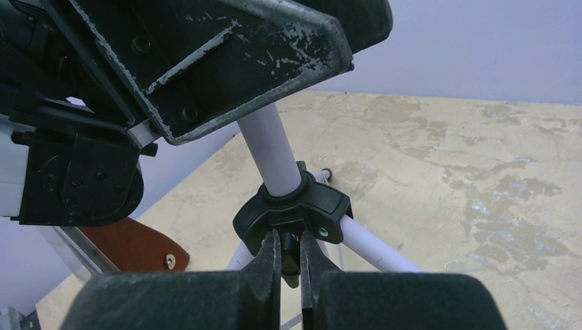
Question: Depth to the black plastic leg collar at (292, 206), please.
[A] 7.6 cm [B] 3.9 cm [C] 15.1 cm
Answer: C

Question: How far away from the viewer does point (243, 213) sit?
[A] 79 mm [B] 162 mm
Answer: B

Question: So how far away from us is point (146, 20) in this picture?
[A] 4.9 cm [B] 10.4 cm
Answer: B

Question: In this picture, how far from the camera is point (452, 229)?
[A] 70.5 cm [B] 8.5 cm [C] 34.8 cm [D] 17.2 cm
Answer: C

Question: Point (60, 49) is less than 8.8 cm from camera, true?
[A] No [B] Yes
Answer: A

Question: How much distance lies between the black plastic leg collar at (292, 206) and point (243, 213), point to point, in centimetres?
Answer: 2.9 cm

